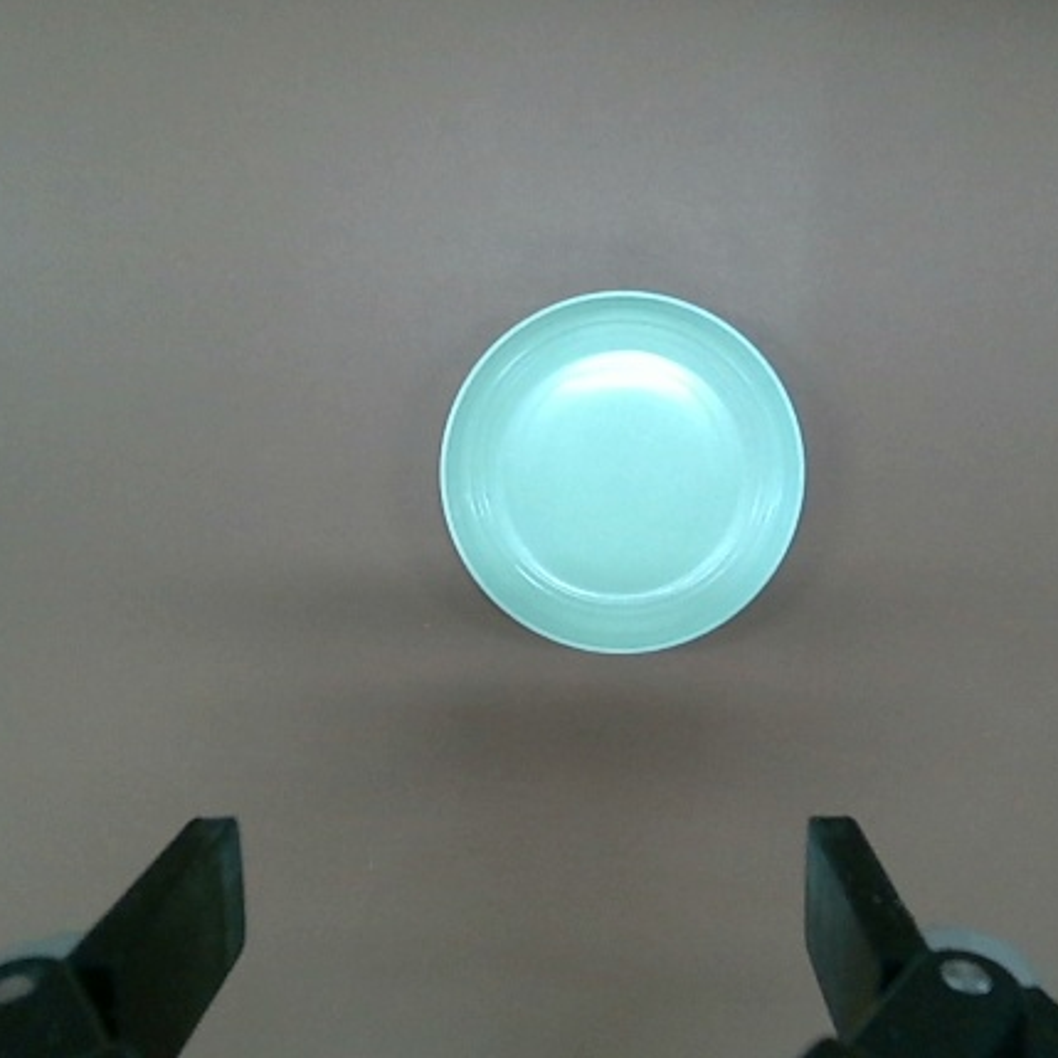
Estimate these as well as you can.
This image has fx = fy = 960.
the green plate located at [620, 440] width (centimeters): 20
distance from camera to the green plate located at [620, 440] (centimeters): 54
